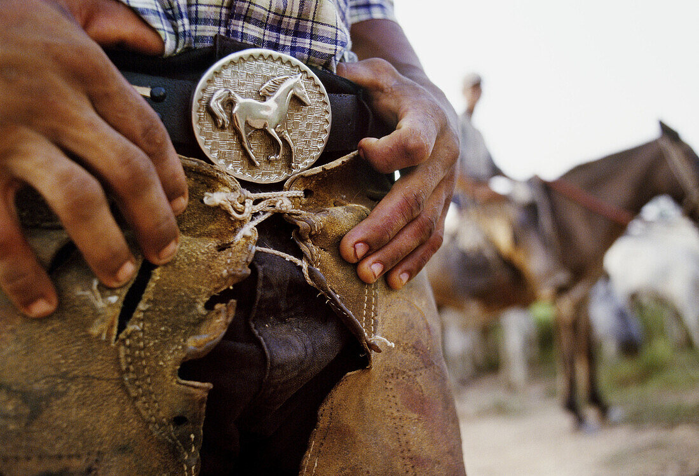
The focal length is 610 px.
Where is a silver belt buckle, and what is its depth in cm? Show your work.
Position in the image: (261, 116)
Edge pixels: (194, 92), (327, 138)
Apparent size = sqrt((327 - 194)**2 + (138 - 92)**2) = 141 px
Real size ~ 8.6 cm
Distance from the camera = focal length * real size / apparent size = 610 * 8.6 / 141 = 37.2 cm
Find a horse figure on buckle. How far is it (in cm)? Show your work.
Position in the image: (260, 111)
Edge pixels: (216, 123), (309, 98)
Apparent size = sqrt((309 - 216)**2 + (123 - 98)**2) = 96 px
Real size ~ 5.9 cm
Distance from the camera = focal length * real size / apparent size = 610 * 5.9 / 96 = 37.5 cm
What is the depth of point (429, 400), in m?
0.41
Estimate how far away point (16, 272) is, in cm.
28.2
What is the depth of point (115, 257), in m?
0.30
